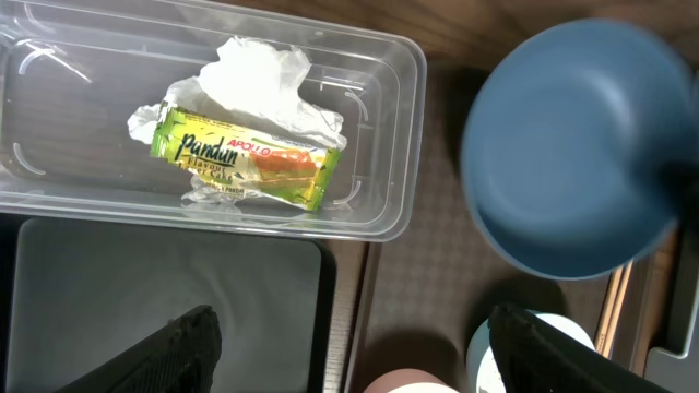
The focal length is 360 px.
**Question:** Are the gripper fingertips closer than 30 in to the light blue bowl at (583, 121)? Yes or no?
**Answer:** Yes

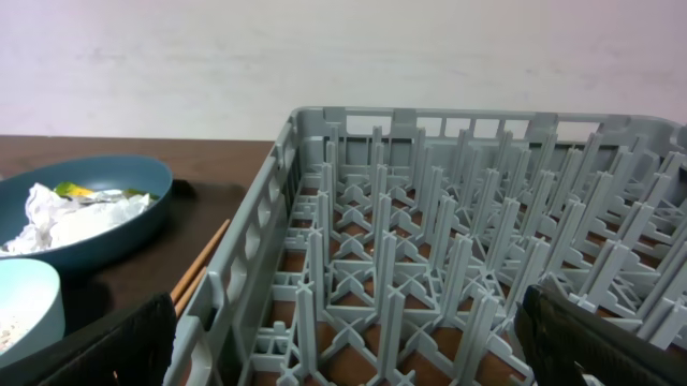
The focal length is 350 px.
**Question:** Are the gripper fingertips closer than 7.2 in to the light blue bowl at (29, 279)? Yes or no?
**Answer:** No

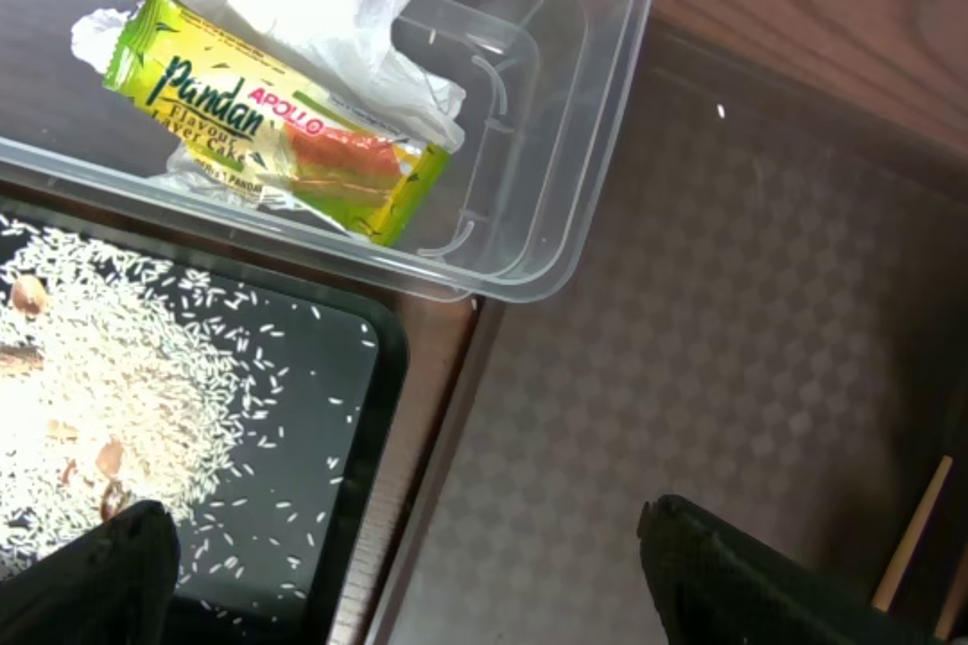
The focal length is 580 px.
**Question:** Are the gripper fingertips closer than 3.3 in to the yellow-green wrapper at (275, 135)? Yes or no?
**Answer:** No

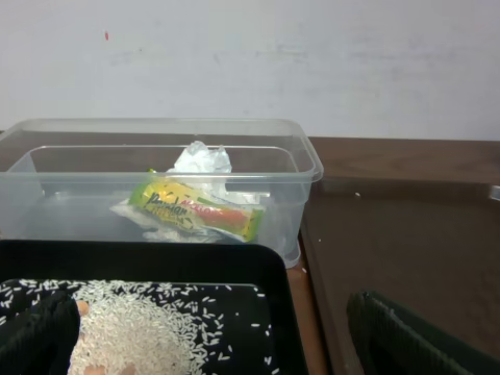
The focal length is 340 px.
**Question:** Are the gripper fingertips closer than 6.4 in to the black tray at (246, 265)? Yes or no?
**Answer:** No

